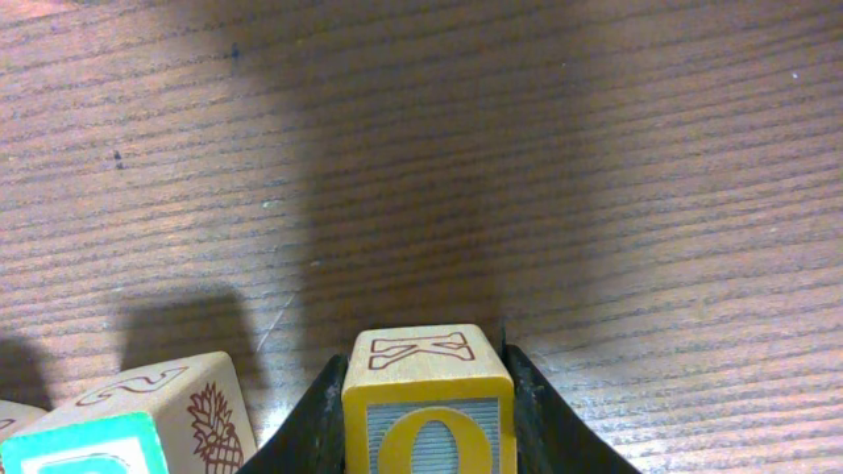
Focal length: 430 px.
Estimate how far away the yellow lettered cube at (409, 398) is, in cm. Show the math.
Real size ≈ 3.0 cm
Edge pixels: (343, 398), (513, 398)
Size in the image = 513 - 343 = 170 px
Distance from the camera = focal length * real size / size in the image = 430 * 3.0 / 170 = 7.6 cm
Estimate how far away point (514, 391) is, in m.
0.075
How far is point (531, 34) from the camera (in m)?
0.096
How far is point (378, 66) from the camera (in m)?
0.097
